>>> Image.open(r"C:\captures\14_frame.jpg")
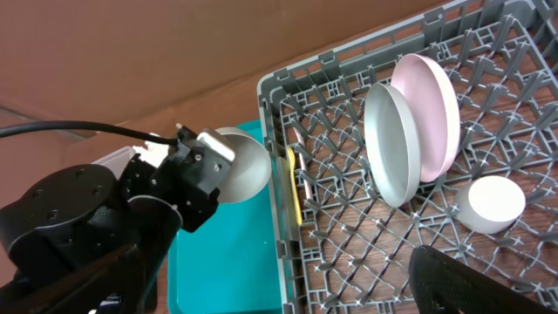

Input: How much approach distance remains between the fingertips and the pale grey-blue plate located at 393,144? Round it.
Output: 13 inches
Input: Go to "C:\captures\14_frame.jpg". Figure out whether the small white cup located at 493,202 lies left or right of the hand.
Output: right
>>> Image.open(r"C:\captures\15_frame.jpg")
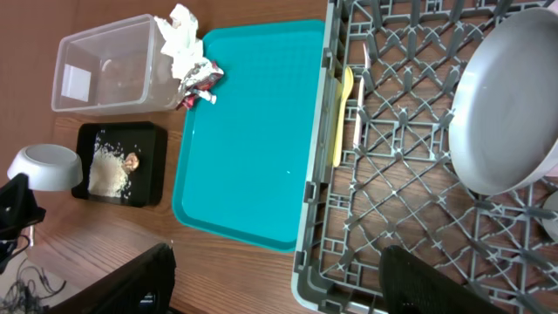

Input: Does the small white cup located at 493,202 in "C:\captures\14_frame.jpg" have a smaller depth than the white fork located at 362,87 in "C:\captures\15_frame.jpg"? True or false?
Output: true
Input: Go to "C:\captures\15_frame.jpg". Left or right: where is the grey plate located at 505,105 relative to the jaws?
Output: right
